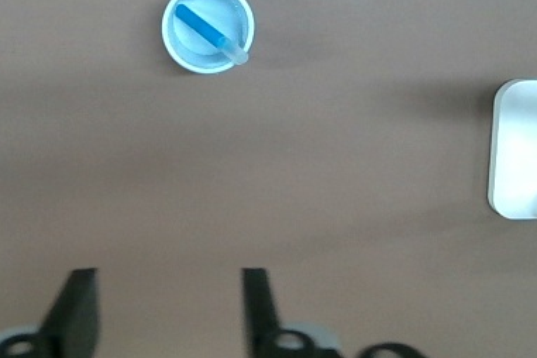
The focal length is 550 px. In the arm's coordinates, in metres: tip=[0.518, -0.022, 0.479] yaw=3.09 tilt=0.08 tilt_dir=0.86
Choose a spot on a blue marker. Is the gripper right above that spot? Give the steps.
Blue marker: pixel (216, 38)
Where the gripper would land: (211, 77)
Gap right in the picture ≈ 0.007 m
Gap up in the picture ≈ 0.046 m
Picture right, in the arm's axes = (cos(yaw), sin(yaw)) = (cos(3.09), sin(3.09)) = (-0.999, 0.052)
Picture up, in the arm's axes = (-sin(yaw), cos(yaw)) = (-0.052, -0.999)
Move = gap right × picture right + gap up × picture up = 0.007 × (-0.999, 0.052) + 0.046 × (-0.052, -0.999) = (-0.009, -0.046) m
Target = tip + move = (0.518, -0.022) + (-0.009, -0.046) = (0.509, -0.068) m
Length of the move = √((-0.009)² + (-0.046)²) = 0.047 m
Lined up (within 0.02 m)? 0.047 ≥ 0.02, so no
